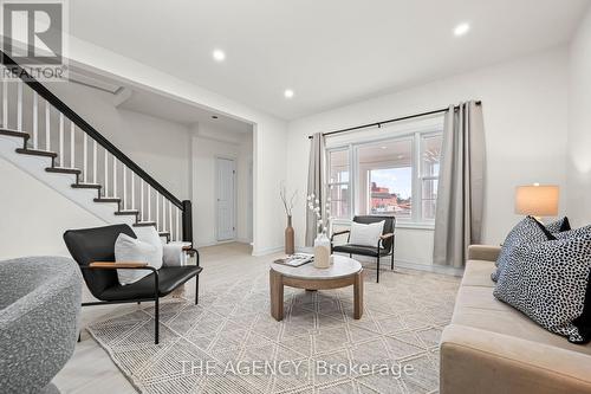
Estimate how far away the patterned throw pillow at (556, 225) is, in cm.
166.4
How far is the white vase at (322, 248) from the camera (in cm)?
232.4
